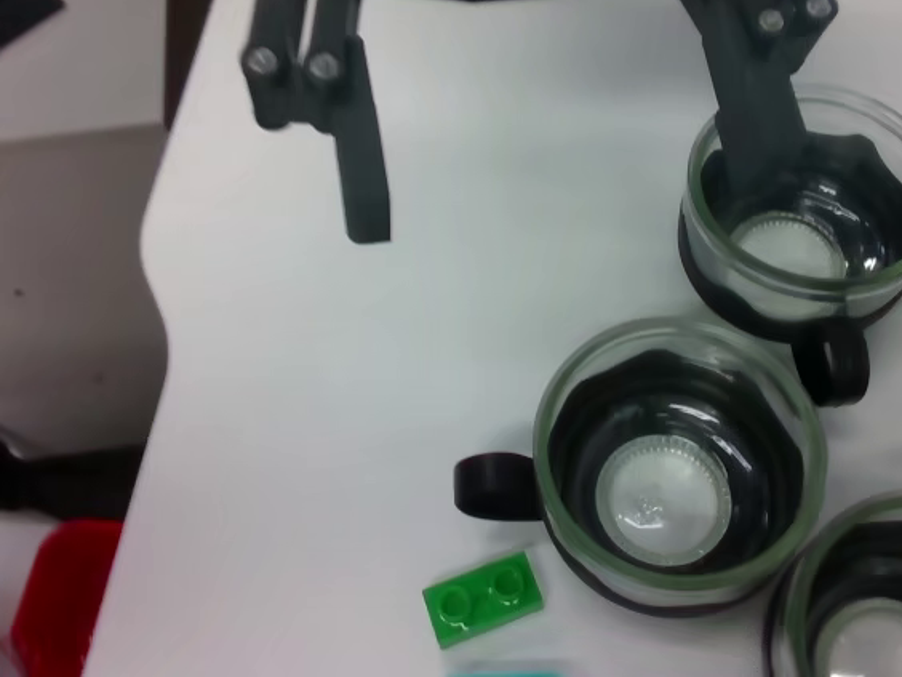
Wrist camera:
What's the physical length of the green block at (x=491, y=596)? 3.1 centimeters
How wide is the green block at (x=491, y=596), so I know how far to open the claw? 1.6 centimeters
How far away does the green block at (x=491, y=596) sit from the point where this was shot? 27.1 centimeters
